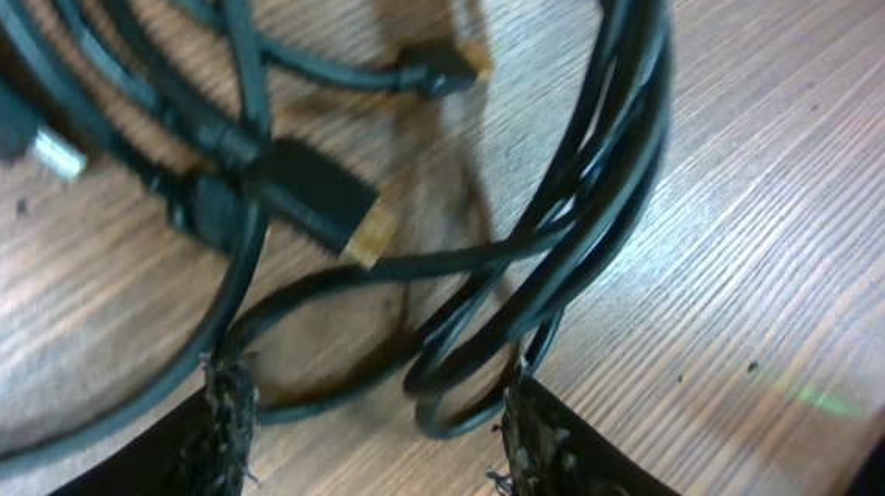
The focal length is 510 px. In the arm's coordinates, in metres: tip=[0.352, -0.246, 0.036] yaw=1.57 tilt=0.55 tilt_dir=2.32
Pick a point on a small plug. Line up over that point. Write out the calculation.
Small plug: pixel (453, 66)
Where the gripper would land: (311, 324)
Error right in the picture ≈ 0.035 m
Error up in the picture ≈ 0.070 m
Picture right, in the arm's axes = (cos(yaw), sin(yaw)) = (cos(1.57), sin(1.57)) = (0.001, 1.000)
Picture up, in the arm's axes = (-sin(yaw), cos(yaw)) = (-1.000, 0.001)
Move = error right · picture right + error up · picture up = 0.035 · (0.001, 1.000) + 0.070 · (-1.000, 0.001) = (-0.070, 0.035) m
New position = tip + move = (0.352, -0.246) + (-0.070, 0.035) = (0.282, -0.211) m
Distance to move = √((-0.070)² + 0.035²) = 0.078 m
Lined up to begin with (within 0.02 m)? 0.078 ≥ 0.02, so no
